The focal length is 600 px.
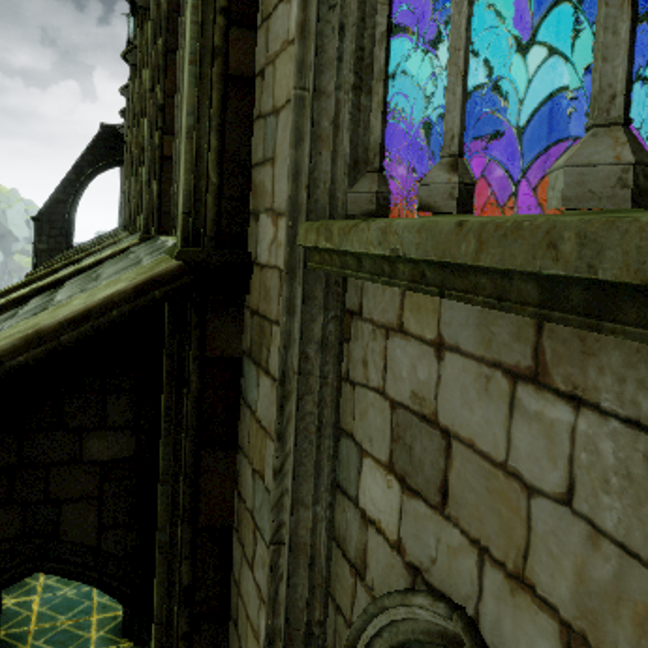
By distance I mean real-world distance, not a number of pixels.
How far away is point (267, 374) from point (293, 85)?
1.86 meters

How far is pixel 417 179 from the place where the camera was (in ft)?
12.5

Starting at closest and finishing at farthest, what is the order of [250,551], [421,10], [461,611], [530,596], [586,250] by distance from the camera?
1. [586,250]
2. [530,596]
3. [461,611]
4. [421,10]
5. [250,551]

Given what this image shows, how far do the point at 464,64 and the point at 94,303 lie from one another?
9.43 feet

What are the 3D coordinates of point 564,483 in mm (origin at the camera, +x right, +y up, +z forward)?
(752, -490, 1899)

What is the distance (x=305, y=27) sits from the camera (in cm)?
345

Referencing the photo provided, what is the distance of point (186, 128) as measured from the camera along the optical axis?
4.53m

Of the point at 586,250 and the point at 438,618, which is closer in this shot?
the point at 586,250

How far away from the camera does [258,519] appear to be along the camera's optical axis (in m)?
4.30

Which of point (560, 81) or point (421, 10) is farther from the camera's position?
point (560, 81)

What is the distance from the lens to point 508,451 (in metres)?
2.17

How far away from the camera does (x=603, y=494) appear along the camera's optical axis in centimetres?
174

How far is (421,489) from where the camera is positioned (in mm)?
2757

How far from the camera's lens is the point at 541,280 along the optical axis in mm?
1593

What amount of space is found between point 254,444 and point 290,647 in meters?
1.28

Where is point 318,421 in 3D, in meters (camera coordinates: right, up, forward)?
(-0.03, -0.58, 3.76)

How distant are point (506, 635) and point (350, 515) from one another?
4.77ft

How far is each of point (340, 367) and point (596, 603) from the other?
6.84 feet

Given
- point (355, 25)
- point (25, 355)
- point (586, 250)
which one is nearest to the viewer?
point (586, 250)

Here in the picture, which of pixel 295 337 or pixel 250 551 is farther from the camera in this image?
pixel 250 551

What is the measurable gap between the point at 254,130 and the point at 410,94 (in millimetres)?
1420

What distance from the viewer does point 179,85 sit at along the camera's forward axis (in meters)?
9.65

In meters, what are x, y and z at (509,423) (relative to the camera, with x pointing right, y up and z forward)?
(0.66, -0.35, 2.15)
